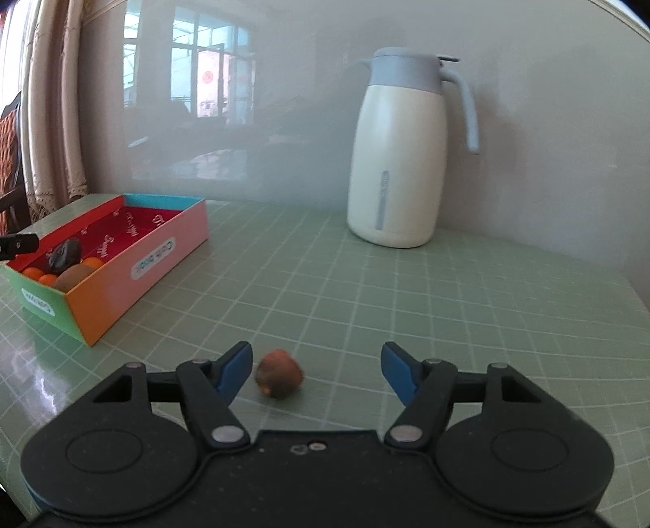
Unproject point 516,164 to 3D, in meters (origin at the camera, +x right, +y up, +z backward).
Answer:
(0.327, 0.187, -0.403)

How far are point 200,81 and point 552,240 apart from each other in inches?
28.98

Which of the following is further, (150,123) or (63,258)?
(150,123)

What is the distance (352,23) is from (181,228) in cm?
41.7

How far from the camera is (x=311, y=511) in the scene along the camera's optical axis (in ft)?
0.124

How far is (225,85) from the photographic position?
0.468 metres

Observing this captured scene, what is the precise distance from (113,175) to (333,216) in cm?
60.7

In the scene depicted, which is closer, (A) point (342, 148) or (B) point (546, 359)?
(B) point (546, 359)

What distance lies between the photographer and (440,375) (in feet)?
0.272

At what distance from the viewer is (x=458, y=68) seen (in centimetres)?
35.8

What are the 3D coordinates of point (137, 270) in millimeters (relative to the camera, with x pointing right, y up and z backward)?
(-182, 7, -266)

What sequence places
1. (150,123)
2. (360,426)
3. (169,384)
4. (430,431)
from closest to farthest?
(430,431) < (169,384) < (360,426) < (150,123)

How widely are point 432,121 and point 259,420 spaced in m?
0.363

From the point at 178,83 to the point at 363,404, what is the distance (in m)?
0.650

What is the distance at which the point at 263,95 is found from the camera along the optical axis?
0.464 m

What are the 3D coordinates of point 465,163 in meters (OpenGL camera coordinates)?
(0.239, 0.186, -0.431)

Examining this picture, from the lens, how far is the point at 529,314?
282mm

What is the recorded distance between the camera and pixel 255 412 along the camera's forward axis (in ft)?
0.607

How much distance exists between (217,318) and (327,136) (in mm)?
362

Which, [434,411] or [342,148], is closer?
[434,411]

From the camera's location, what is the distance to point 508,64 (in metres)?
0.325

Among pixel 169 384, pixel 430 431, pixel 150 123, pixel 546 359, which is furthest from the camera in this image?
pixel 150 123

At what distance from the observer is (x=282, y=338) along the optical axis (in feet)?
0.814
